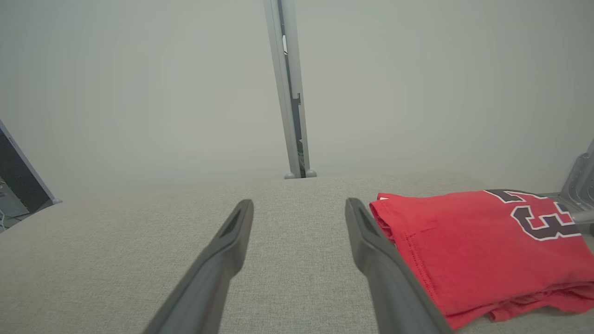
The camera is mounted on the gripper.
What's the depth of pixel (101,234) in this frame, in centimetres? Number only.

40

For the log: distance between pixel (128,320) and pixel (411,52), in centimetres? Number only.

81

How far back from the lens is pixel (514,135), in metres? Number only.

0.70

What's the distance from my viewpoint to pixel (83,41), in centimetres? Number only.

62

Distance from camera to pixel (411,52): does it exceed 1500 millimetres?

No.

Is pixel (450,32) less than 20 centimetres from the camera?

No.

